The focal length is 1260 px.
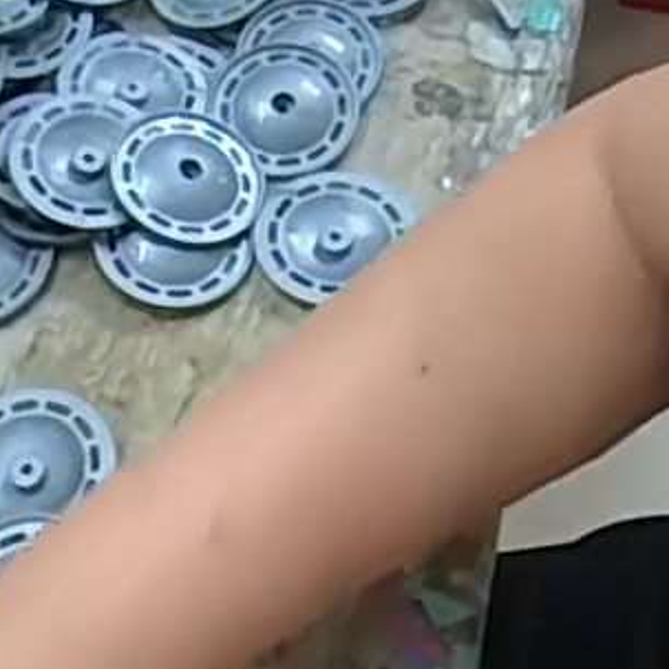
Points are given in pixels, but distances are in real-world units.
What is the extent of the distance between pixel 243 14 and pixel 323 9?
0.03m

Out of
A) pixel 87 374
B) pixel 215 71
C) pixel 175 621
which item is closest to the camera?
pixel 175 621

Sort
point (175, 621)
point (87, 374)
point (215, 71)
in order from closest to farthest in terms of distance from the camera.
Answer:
point (175, 621), point (87, 374), point (215, 71)

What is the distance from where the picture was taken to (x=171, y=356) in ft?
1.45

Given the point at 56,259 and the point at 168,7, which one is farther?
the point at 168,7

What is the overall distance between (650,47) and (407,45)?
0.89 m

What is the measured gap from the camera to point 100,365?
17.23 inches

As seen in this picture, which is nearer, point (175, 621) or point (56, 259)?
point (175, 621)

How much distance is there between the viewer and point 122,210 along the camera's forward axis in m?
0.45

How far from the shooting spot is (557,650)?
1.641ft

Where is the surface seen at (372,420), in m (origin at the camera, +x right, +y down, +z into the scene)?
(0.009, 0.020, 0.312)

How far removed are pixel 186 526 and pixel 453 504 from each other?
0.07 m

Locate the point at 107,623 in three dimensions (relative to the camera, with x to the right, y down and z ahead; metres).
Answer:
(-0.052, 0.066, 0.294)

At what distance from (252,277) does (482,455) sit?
6.12 inches

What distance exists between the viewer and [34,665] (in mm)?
292

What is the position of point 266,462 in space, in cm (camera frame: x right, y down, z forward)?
(-1.7, 3.0, 30.5)

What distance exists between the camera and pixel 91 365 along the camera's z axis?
43.7 centimetres

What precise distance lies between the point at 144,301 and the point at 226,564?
0.16 metres

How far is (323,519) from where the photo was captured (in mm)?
308

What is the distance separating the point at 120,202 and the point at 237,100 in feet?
0.23

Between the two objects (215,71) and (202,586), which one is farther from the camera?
(215,71)

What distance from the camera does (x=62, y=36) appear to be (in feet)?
1.62

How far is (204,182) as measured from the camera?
45.9 centimetres
